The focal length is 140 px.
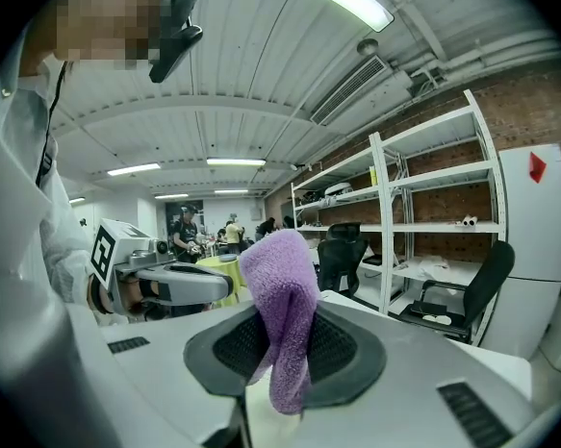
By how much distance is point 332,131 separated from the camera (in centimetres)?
204.8

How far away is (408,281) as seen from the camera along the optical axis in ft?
4.56

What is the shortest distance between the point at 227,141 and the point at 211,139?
32.9cm

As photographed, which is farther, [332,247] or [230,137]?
[230,137]

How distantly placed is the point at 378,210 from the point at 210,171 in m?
4.29

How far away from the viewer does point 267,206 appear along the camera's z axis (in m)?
6.07

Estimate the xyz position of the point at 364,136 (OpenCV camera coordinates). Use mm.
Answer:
(1344, -1449, 1945)

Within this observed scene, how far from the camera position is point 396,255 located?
5.238 ft

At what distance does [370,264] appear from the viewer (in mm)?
1390

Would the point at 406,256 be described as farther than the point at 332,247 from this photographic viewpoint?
Yes

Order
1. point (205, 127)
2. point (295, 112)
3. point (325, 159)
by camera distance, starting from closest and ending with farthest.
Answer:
point (295, 112)
point (205, 127)
point (325, 159)

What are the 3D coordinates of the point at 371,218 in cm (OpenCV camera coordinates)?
(141.1, -8.8, 200.4)

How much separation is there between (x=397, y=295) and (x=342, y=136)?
2656mm

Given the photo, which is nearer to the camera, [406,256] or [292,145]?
[406,256]

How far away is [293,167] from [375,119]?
1708mm

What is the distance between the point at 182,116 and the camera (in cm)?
172.7

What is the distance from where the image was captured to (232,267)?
1753mm

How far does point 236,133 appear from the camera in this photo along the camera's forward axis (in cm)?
243.9

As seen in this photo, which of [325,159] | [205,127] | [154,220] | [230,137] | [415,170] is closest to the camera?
[415,170]

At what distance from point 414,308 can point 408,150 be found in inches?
63.42

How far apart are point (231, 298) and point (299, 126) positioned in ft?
9.78

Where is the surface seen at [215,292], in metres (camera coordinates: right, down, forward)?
(-0.066, 0.068, 0.130)

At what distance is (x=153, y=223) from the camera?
4.47 meters
